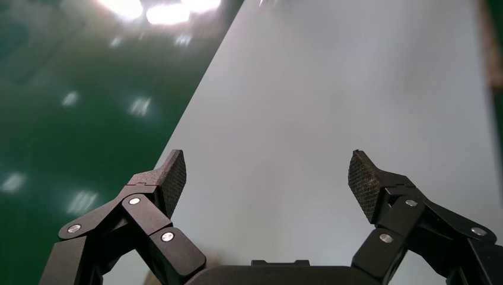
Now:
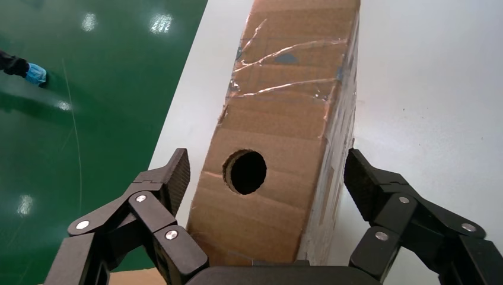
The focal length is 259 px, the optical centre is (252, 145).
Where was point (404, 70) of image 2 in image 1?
[321, 223]
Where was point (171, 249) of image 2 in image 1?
on the gripper
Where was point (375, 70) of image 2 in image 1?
[299, 221]
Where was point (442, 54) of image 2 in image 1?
[348, 213]
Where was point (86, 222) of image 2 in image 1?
on the gripper
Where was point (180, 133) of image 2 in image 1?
[129, 262]
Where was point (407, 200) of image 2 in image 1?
on the gripper
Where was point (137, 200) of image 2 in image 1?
on the gripper
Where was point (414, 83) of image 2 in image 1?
[328, 236]
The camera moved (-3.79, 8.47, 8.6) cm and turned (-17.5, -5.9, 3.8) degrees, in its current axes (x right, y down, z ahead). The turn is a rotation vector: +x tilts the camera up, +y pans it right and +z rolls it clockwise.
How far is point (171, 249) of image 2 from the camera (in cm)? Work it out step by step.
Match in image 1: it moves with the camera, so can't triangulate
Depth by eye ≈ 8.2 cm
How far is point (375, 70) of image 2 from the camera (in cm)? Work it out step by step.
Match in image 1: (299, 221)
Lens distortion: small
Without the rotation = (299, 221) rotated by (17.5, 5.9, -3.8) degrees = (327, 137)
Disparity in y = 137 − 70 = 67 px
Pixels from centre = 137 − 145 = -8 px
Depth = (focal length × move down − pixels from centre × move ahead) / disparity = (259 × 8.47 − (-8) × 8.6) / 67 = (2193.73 − (-68.8)) / 67 = 2262.53 / 67 = 33.8 cm
